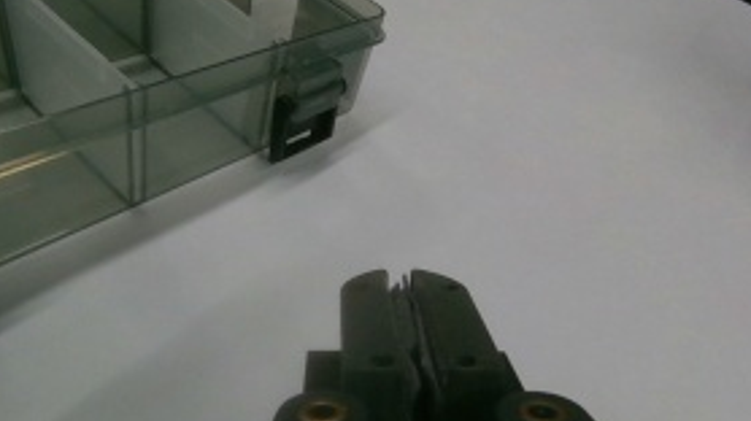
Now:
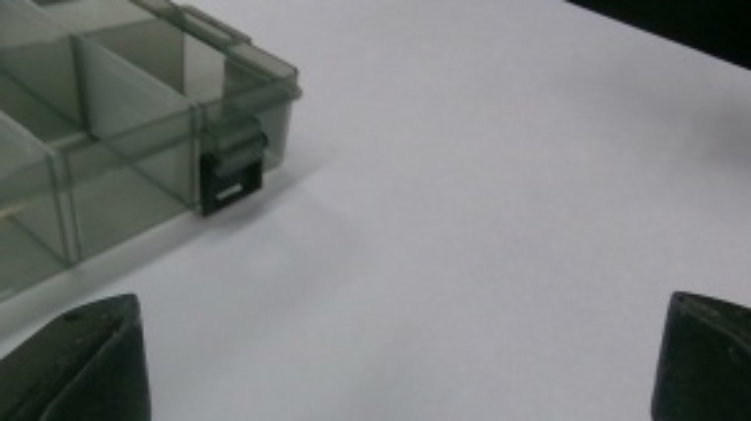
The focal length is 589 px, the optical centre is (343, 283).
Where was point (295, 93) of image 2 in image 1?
[378, 36]
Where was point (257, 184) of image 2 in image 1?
[329, 133]
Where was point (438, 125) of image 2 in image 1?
[510, 81]
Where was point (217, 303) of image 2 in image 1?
[283, 260]
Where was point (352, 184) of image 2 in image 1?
[421, 140]
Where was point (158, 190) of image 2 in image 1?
[224, 129]
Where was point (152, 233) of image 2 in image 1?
[216, 175]
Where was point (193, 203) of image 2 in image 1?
[259, 147]
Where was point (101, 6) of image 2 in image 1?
out of view
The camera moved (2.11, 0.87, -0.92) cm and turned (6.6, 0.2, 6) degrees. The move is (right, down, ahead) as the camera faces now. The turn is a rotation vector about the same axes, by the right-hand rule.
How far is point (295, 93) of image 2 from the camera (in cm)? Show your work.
Match in image 1: (378, 36)
Lens distortion: small
Without the rotation = (378, 36) rotated by (-6.6, -0.2, -6) degrees = (353, 110)
Disparity in x = 353 - 295 = 58 px
Pixels from centre = 353 - 343 = 10 px
Depth = (focal length * move right - pixels from centre * move ahead) / disparity = (589 * 2.11 - 10 * (-0.92)) / 58 = (1242.79 - (-9.2)) / 58 = 1251.99 / 58 = 21.6 cm
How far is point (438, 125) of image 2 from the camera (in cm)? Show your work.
Match in image 1: (510, 81)
Lens distortion: small
Without the rotation = (510, 81) rotated by (-6.6, -0.2, -6) degrees = (484, 139)
Disparity in x = 484 - 438 = 46 px
Pixels from centre = 484 - 343 = 141 px
Depth = (focal length * move right - pixels from centre * move ahead) / disparity = (589 * 2.11 - 141 * (-0.92)) / 46 = (1242.79 - (-129.72)) / 46 = 1372.51 / 46 = 29.8 cm
